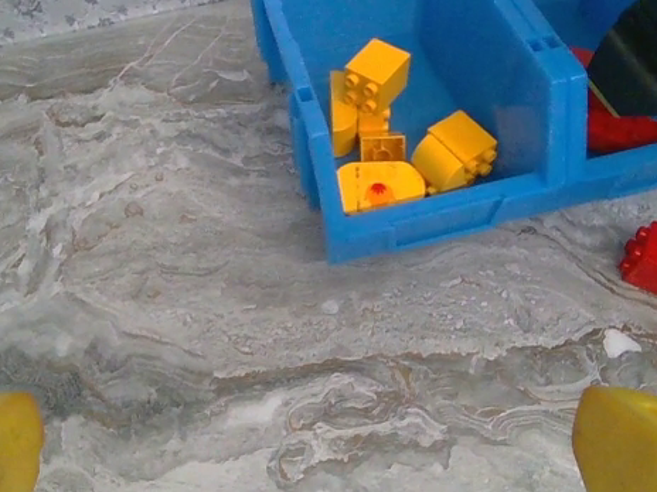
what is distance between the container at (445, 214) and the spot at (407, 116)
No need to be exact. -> approx. 14 centimeters
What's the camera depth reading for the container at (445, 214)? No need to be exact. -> approx. 34 centimeters
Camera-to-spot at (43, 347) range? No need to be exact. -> approx. 36 centimeters
